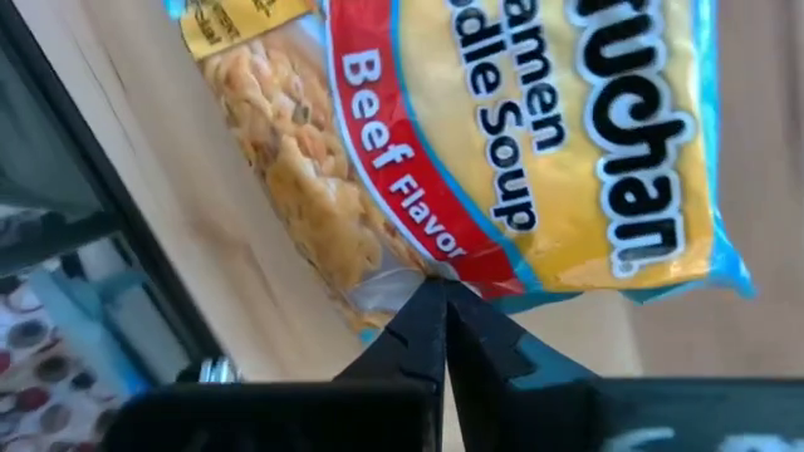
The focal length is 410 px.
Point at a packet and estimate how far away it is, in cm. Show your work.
Position in the image: (475, 136)
Edges: (253, 167), (717, 127)
Size in the image = √((717 - 253)² + (167 - 127)²) = 466 px
Real size ≈ 10.8 cm
Depth = focal length · real size / size in the image = 410 · 10.8 / 466 = 9.5 cm
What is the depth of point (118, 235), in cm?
19.4
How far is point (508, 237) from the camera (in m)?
0.096
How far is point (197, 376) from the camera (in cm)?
21.7
